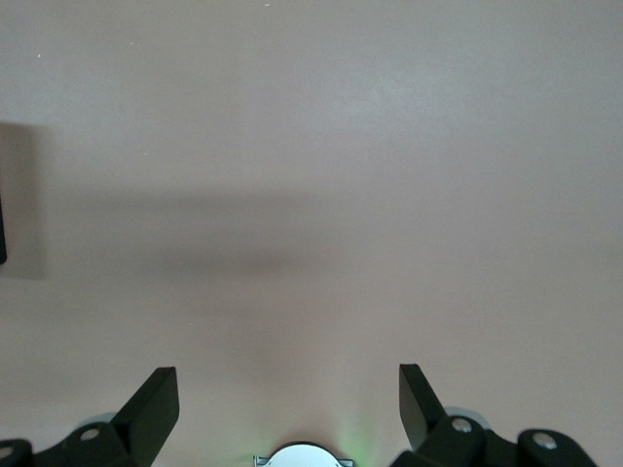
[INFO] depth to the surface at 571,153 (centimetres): 55.9
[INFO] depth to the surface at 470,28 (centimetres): 52.1
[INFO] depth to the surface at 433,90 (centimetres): 54.3
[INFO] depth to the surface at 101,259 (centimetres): 62.6
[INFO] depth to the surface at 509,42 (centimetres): 52.4
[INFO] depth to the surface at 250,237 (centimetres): 60.8
